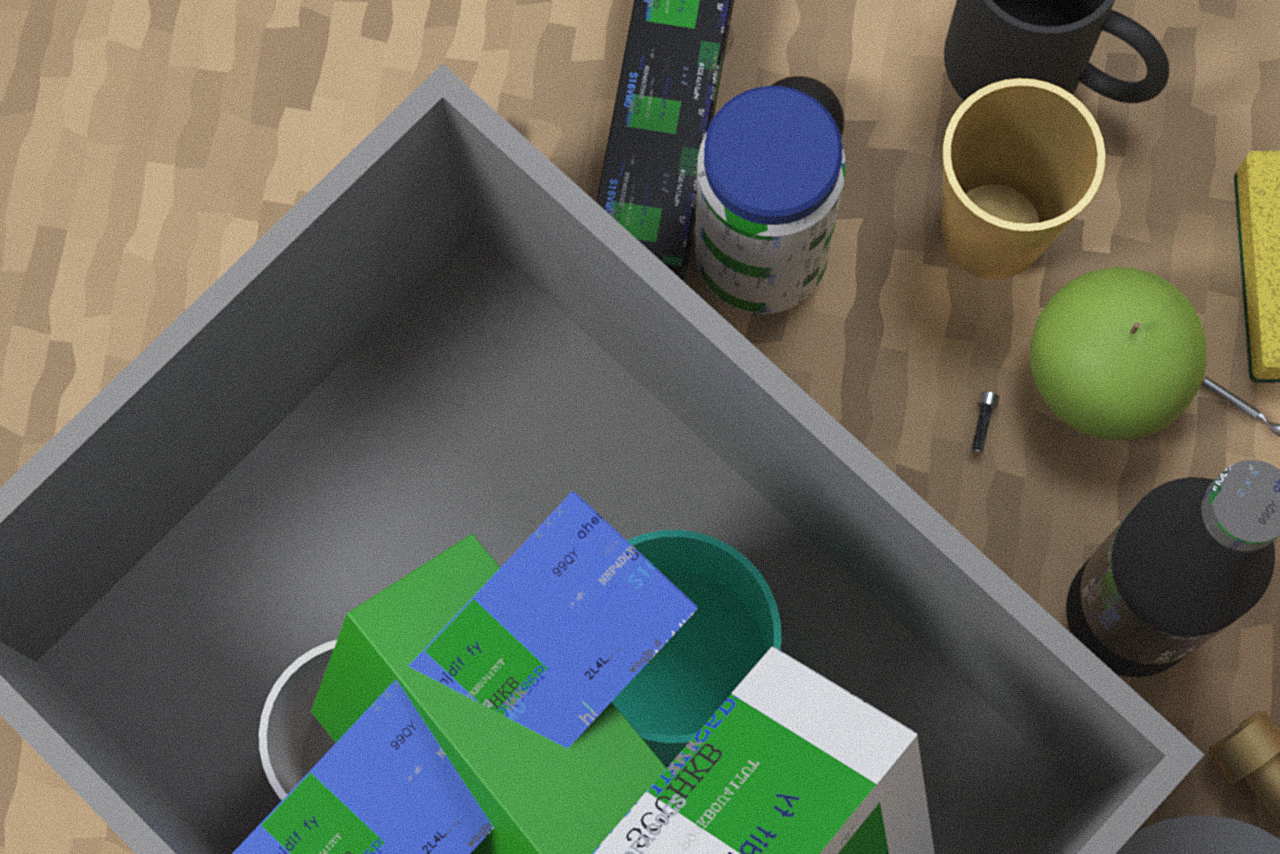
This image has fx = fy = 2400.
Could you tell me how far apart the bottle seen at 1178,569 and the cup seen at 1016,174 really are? 26.2 centimetres.
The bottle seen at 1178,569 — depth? 91.2 centimetres.
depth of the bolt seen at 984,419 109.3 centimetres.
